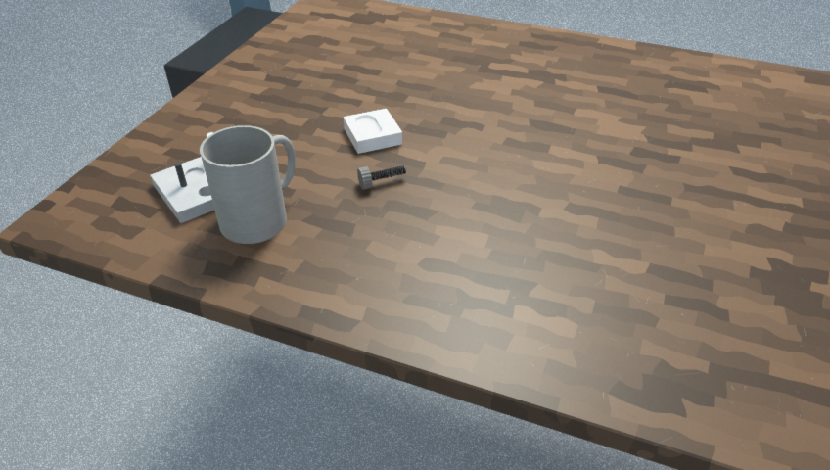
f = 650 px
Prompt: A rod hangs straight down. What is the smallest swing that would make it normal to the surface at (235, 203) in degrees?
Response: ~90°

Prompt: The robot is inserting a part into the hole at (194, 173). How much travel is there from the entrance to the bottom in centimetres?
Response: ~0.5 cm

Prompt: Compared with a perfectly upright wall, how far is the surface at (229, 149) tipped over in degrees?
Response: ~0°

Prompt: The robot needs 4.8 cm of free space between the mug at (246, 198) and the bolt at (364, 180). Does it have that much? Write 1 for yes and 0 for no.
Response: 1

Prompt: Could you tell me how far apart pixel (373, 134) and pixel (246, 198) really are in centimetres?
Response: ~25.8 cm

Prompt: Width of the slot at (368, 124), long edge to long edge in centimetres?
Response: ~3.1 cm

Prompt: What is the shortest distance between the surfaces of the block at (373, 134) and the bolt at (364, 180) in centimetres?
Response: ~6.3 cm

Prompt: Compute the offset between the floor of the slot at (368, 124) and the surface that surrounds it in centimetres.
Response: ~0.6 cm

